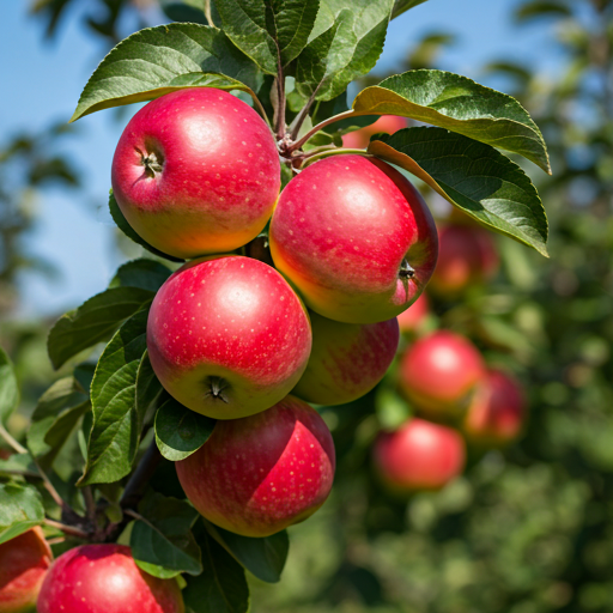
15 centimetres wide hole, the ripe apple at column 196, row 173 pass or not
yes

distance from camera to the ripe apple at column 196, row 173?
approximately 39.9 centimetres

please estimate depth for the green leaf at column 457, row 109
approximately 41.2 centimetres

